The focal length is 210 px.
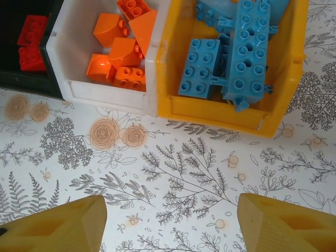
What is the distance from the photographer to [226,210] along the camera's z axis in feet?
0.715

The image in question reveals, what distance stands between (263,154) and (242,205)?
0.501 feet

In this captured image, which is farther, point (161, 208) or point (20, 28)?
point (20, 28)

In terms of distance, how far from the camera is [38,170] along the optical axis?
26.7cm

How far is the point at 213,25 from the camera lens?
26.0 cm

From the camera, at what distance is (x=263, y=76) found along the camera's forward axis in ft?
0.592

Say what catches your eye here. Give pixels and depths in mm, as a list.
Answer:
- white bin (105, 94): 229 mm

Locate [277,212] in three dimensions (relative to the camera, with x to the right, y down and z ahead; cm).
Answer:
(3.8, 3.1, 7.1)

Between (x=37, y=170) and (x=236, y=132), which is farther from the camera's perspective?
(x=37, y=170)

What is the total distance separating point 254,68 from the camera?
7.04 inches

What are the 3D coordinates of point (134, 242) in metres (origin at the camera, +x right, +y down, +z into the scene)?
(-0.039, 0.130, 0.226)

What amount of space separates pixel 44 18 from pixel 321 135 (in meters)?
0.390

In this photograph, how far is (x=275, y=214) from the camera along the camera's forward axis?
2.77 inches

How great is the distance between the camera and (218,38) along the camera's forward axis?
0.772ft

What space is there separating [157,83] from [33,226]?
6.02 inches

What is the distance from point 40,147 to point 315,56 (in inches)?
14.41

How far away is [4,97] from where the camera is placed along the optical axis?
0.998 ft

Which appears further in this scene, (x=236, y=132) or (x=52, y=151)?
(x=52, y=151)
